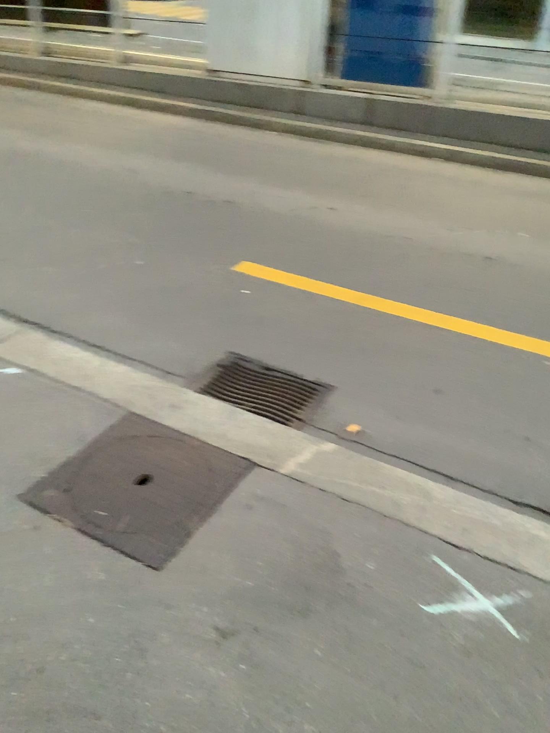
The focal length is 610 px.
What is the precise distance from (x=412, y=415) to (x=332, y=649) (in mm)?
1200

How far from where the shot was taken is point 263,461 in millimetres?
2049

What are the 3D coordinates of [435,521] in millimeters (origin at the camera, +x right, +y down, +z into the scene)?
(496, 499, 1864)

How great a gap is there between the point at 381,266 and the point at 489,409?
57.2 inches

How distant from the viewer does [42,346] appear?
8.84 ft

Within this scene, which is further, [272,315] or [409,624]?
[272,315]

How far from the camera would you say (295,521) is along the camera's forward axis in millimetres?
1815

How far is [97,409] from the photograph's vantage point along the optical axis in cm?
222

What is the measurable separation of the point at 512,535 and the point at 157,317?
6.33 feet

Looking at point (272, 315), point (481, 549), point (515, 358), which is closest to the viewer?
point (481, 549)

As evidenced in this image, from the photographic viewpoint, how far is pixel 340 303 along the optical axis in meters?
3.25

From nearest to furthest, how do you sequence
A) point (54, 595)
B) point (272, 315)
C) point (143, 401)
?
point (54, 595) < point (143, 401) < point (272, 315)

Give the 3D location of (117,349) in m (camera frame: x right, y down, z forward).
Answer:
(-0.71, -0.04, 2.76)

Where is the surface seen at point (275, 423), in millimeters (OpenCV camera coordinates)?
(4, 243, 2264)

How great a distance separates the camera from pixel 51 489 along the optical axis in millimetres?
1873

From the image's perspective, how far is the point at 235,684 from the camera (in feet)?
4.45

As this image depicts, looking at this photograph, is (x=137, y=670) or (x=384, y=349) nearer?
(x=137, y=670)

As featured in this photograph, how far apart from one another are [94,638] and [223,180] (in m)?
4.05

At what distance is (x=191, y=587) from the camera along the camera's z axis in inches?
62.1

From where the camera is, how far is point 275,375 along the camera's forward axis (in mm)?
2689

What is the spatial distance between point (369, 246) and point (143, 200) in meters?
1.73

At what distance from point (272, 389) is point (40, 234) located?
225cm

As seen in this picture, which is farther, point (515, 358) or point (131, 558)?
point (515, 358)
